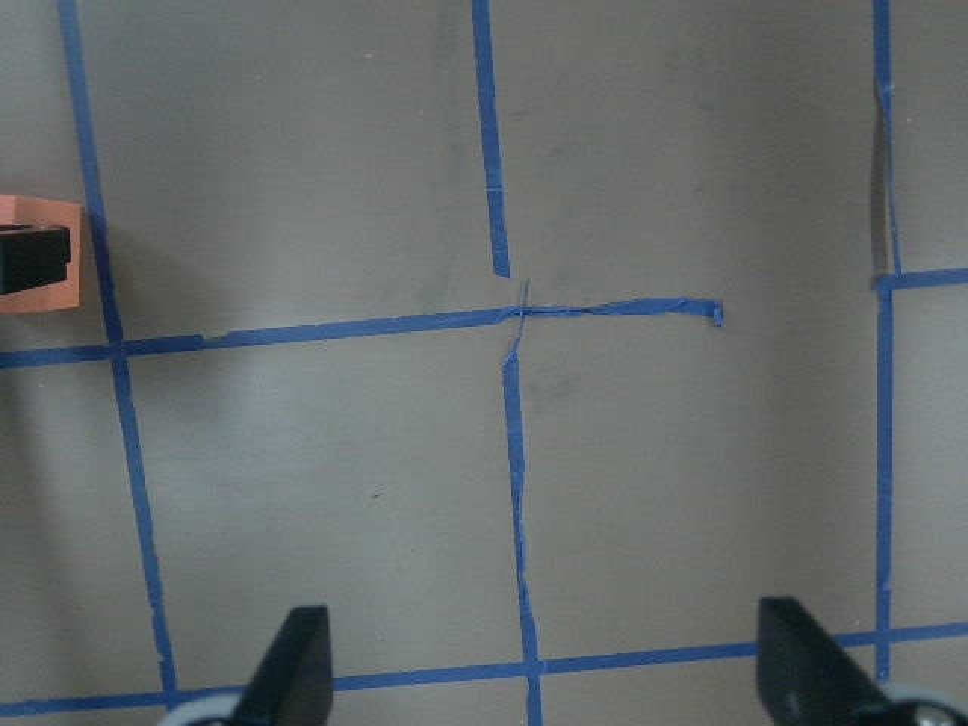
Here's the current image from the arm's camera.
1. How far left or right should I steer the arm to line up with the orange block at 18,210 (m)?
For the orange block at 18,210: 0.259 meters to the left.
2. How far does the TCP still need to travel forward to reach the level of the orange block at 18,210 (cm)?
That'd be 21.6 centimeters.
